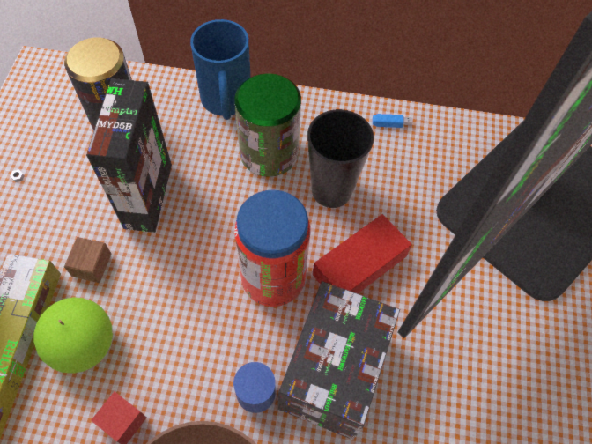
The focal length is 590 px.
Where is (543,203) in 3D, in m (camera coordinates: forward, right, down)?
(0.712, 0.294, -0.021)

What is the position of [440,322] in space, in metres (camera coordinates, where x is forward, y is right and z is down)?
(0.649, 0.157, 0.110)

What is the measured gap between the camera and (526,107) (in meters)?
1.279

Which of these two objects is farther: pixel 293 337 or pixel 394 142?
pixel 394 142

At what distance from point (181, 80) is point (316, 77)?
558 mm

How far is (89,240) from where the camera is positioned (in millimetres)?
648

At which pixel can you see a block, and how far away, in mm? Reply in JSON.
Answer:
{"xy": [363, 256], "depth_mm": 646}

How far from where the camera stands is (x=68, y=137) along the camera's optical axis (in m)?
0.750

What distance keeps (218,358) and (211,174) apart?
0.754 feet

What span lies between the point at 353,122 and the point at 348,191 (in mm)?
81

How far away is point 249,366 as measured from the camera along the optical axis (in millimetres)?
574

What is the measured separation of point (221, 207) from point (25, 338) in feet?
0.844

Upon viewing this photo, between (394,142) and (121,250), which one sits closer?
(121,250)

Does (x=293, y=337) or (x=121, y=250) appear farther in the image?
(x=121, y=250)

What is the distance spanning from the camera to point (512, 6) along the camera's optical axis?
3.484ft

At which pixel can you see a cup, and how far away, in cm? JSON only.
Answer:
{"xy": [337, 144], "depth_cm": 68.5}

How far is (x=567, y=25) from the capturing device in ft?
3.537

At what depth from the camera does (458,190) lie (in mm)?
717

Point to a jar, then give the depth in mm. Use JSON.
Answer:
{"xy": [272, 247], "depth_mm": 531}

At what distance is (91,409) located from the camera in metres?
0.595
